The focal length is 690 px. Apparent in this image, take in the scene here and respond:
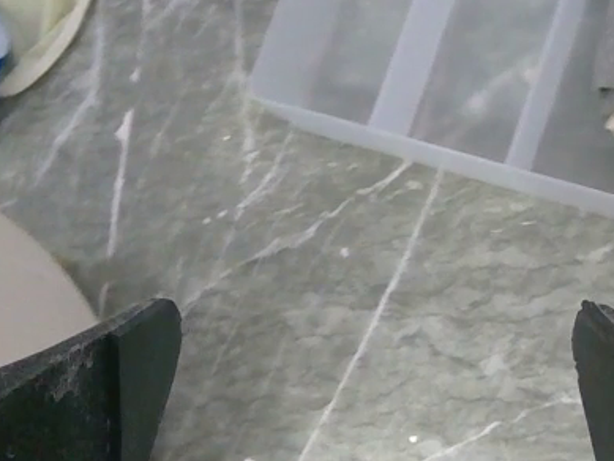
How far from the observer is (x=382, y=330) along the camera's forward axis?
1.224 ft

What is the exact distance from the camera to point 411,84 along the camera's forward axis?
373mm

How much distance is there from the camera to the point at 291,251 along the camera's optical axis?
404 mm

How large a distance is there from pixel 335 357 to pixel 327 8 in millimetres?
201

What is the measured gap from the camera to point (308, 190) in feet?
1.331

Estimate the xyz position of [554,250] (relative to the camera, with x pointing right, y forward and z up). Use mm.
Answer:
(128, 340, -10)

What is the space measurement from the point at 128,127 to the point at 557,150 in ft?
0.906

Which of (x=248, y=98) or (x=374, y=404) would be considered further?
(x=248, y=98)

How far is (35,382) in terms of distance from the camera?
4.10 inches

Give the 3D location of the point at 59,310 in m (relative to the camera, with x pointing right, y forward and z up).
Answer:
(-0.112, 0.333, -0.037)

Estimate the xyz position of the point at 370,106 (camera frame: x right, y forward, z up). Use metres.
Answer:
(0.037, 0.394, 0.071)

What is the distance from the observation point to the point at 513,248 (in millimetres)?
349

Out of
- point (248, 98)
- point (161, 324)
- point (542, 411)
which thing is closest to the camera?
point (161, 324)

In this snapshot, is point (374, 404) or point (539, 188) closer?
point (539, 188)

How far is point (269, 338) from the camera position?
0.402 metres

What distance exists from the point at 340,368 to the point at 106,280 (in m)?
0.169

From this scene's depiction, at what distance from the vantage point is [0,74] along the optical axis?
506mm

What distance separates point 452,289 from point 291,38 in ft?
0.542

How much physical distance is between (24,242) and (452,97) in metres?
0.225

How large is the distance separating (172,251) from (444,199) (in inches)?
6.84

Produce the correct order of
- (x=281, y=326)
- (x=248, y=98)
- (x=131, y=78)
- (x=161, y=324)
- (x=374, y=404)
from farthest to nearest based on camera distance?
1. (x=131, y=78)
2. (x=248, y=98)
3. (x=281, y=326)
4. (x=374, y=404)
5. (x=161, y=324)

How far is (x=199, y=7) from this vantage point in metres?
0.459

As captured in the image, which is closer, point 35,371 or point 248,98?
point 35,371
